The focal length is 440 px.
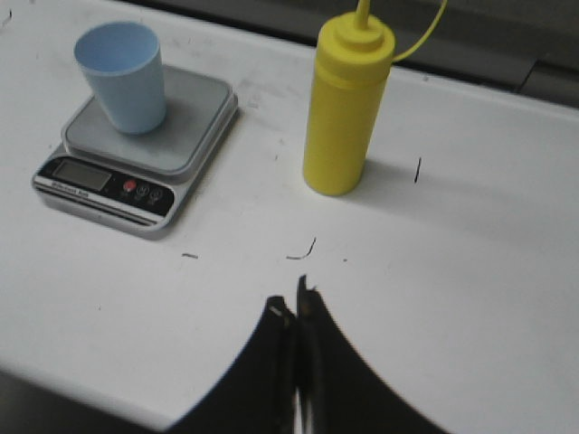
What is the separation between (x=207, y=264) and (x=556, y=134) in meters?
0.438

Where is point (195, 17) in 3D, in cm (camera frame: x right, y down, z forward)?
(-13.1, -27.2, 64.5)

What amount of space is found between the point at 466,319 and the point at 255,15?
46.5cm

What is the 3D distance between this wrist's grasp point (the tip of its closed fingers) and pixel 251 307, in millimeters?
285

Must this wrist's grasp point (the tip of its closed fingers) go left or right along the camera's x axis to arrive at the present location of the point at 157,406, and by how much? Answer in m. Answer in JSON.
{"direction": "left", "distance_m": 0.102}

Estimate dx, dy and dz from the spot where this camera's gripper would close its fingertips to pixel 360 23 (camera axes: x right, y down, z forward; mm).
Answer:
(52, -170, 221)

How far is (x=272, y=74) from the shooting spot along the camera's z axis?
1.897 feet

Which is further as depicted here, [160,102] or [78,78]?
[78,78]

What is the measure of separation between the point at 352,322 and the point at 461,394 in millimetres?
100

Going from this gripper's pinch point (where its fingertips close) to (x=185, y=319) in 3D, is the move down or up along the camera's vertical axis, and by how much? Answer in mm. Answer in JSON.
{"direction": "down", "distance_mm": 65}

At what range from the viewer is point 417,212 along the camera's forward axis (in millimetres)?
461

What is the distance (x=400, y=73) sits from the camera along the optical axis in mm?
587

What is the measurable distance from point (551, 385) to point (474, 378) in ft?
0.203

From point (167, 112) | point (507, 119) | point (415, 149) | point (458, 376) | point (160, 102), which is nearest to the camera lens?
point (458, 376)

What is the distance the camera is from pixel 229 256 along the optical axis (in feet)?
1.386

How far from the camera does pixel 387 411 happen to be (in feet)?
0.213

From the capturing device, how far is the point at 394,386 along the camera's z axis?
0.358 metres

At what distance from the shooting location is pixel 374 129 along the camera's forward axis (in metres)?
0.530

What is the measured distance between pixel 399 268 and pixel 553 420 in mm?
165

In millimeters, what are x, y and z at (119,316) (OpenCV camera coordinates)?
(-143, 94, 383)

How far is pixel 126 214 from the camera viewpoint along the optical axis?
42.1cm

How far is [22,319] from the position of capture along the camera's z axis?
378 millimetres

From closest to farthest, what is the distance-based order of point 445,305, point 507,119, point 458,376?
1. point 458,376
2. point 445,305
3. point 507,119

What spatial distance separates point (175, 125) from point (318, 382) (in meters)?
0.426

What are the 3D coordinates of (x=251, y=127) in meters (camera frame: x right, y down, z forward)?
(-0.042, -0.092, 0.522)

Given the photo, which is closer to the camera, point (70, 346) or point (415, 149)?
point (70, 346)

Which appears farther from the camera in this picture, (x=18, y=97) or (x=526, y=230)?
(x=18, y=97)
